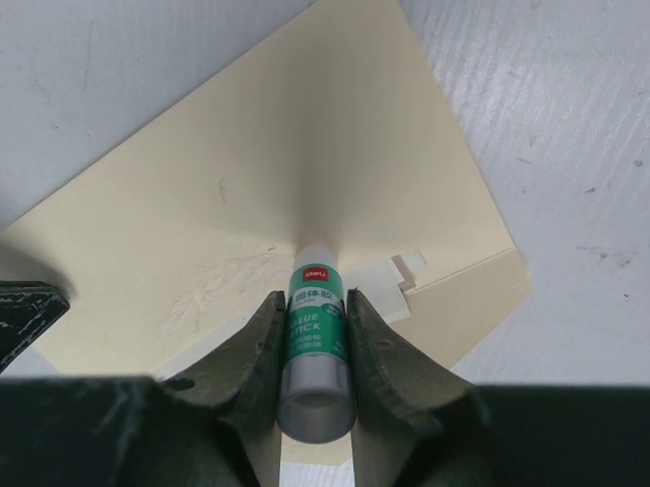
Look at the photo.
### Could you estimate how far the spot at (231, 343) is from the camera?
95 mm.

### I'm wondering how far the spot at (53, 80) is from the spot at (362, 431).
155 mm.

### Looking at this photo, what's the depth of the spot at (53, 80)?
152 mm.

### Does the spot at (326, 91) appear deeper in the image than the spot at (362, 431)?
Yes.

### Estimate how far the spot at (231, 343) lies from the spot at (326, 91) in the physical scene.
92 mm.

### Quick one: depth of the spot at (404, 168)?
158 mm.

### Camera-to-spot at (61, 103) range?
155 mm.

